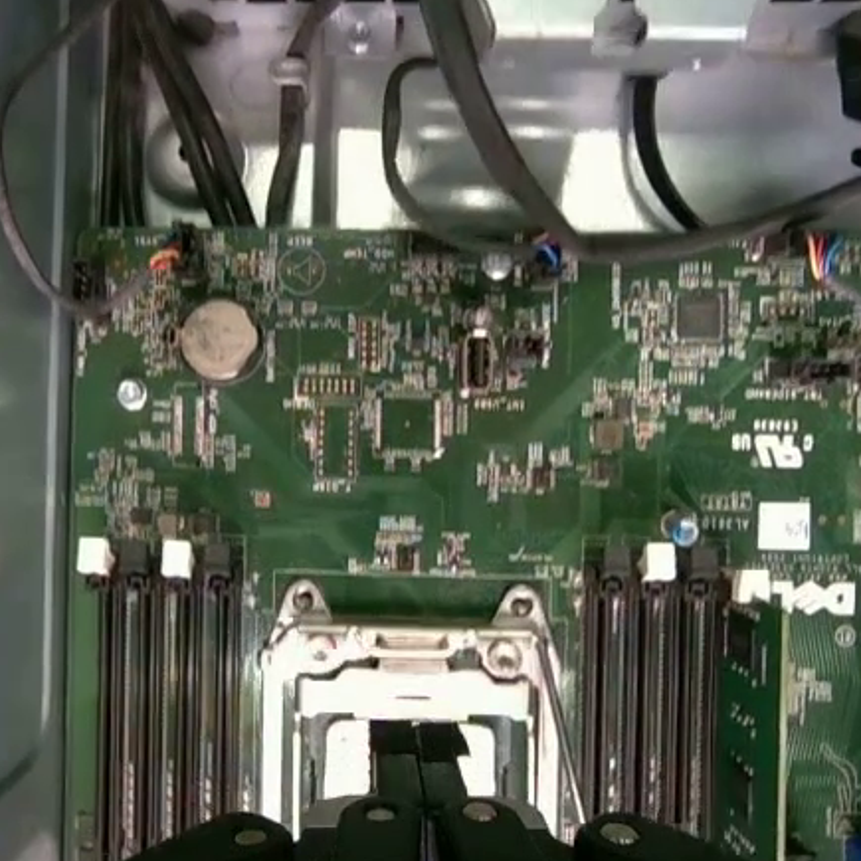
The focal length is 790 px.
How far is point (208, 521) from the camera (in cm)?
20.3
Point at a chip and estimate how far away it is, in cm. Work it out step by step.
Location: (701, 311)
Endpoints: (699, 291), (699, 341)
Apparent span = 341 - 291 = 50 px
Physical span: about 1.3 cm
Distance = focal length * physical span / apparent span = 790 * 1.3 / 50 = 20.5 cm
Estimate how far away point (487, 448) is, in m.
0.202
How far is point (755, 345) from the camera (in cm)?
19.9
